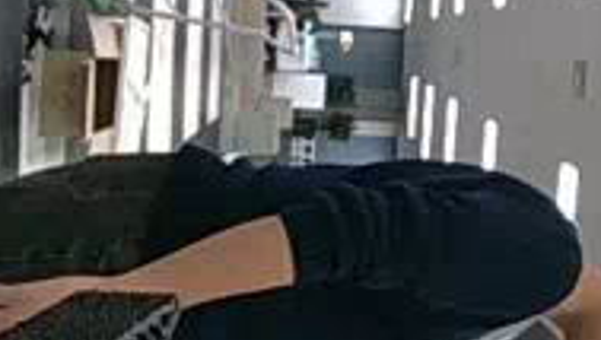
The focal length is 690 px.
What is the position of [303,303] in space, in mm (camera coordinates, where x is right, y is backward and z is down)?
(9, -936, 171)

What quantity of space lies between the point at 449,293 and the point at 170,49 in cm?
418.9

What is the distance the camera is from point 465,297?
83.6 centimetres

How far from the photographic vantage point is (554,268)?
2.771ft

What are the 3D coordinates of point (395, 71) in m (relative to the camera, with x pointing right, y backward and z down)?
(1.228, -8.794, -1.264)

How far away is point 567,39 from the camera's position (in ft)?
14.905

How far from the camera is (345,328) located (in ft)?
3.052

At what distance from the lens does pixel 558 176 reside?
15.202 ft

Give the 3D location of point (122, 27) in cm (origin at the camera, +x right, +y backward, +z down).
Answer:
(-75.8, -315.8, -63.1)

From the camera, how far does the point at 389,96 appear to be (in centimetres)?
885.3

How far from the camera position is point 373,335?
36.46 inches

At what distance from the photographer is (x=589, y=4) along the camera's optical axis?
13.644ft

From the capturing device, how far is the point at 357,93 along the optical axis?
888.9cm

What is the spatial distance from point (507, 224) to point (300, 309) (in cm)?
29.1
